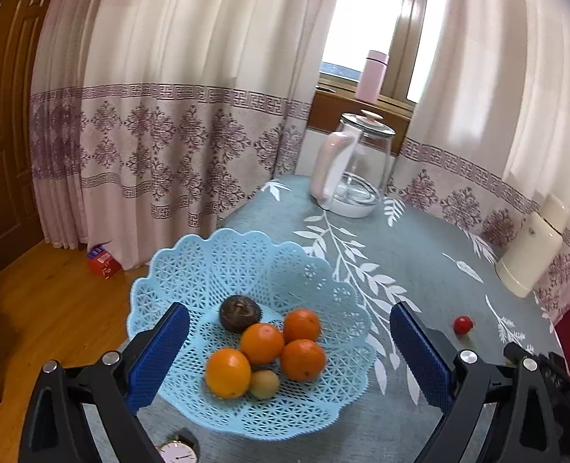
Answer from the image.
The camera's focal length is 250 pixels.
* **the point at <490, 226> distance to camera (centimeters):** 61.3
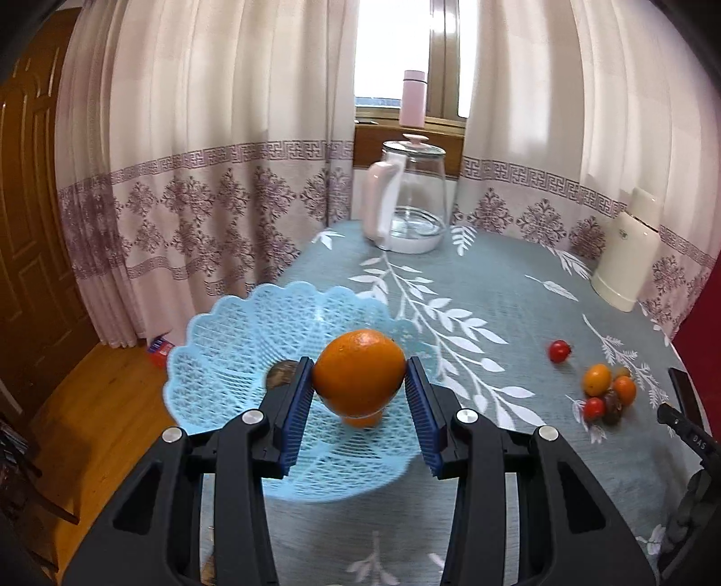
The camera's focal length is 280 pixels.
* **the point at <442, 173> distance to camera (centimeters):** 45.5
